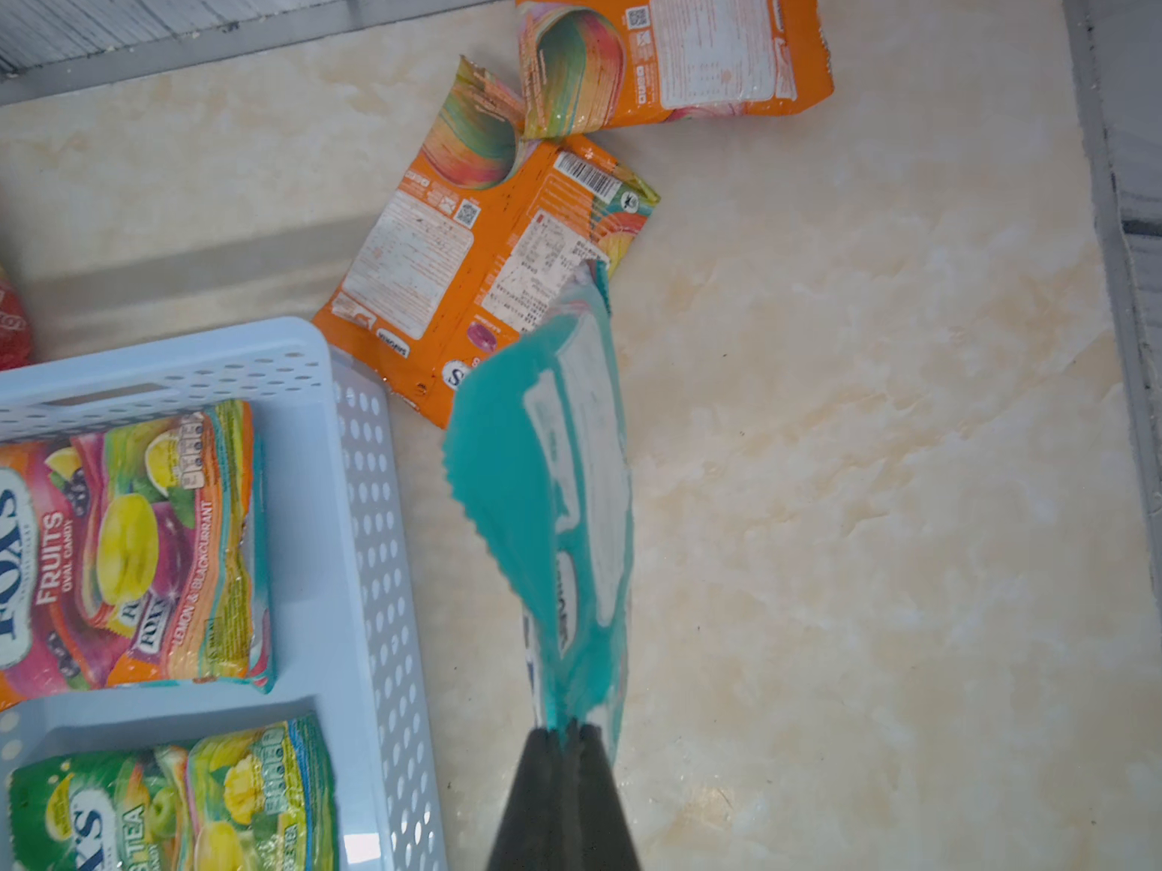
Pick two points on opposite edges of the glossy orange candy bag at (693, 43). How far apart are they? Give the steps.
True span: about 15.8 cm
Edge pixels: (520, 55), (821, 35)
Apparent span = sqrt((821 - 520)^2 + (55 - 35)^2) = 302 px
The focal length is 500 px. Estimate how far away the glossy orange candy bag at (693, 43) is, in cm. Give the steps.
Distance from the camera = focal length * true span / apparent span = 500 * 15.8 / 302 = 26.2 cm
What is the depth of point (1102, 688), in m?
0.266
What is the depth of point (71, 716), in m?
0.299
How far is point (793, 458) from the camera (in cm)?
28.1
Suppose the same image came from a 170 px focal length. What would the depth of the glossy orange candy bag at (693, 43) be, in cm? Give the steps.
Distance from the camera = focal length * true span / apparent span = 170 * 15.8 / 302 = 8.9 cm
